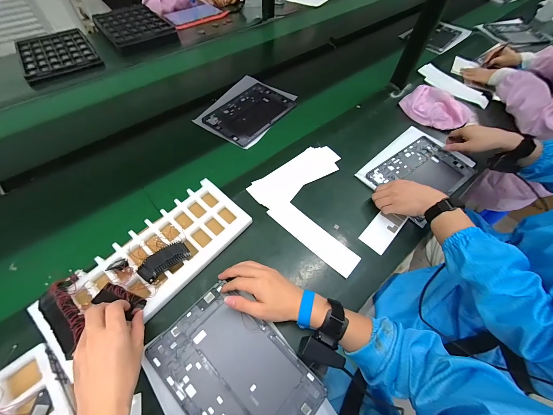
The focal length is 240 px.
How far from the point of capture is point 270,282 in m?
0.408

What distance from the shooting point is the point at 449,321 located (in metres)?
0.543

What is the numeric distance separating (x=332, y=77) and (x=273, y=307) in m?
0.922

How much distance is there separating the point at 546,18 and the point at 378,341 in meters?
1.579

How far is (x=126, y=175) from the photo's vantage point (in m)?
0.647

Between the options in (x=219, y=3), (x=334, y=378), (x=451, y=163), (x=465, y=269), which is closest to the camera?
(x=465, y=269)

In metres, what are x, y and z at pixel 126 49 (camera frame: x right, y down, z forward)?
(-0.521, -0.551, 0.836)

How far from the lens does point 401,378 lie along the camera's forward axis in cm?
33.2

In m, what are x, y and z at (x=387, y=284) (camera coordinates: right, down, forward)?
(0.292, 0.202, 0.631)

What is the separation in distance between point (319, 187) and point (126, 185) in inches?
20.37

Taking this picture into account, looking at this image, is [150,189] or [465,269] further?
[150,189]

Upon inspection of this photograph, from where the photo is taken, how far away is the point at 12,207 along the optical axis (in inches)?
21.79

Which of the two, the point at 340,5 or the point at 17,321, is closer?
the point at 17,321

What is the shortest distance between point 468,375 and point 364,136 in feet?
1.892

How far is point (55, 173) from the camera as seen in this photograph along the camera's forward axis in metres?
0.588

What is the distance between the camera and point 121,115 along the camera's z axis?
2.526 feet

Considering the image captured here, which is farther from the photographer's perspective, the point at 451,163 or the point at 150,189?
the point at 451,163

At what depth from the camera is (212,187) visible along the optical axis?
0.537 meters

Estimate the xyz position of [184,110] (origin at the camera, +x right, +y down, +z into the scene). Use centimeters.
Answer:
(-27.1, -28.7, 71.0)

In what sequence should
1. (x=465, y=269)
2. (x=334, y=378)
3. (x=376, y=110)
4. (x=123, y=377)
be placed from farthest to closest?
1. (x=376, y=110)
2. (x=334, y=378)
3. (x=465, y=269)
4. (x=123, y=377)

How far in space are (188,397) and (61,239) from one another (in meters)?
0.391

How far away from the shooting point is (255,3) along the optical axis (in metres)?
1.075

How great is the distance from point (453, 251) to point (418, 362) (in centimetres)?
20.0
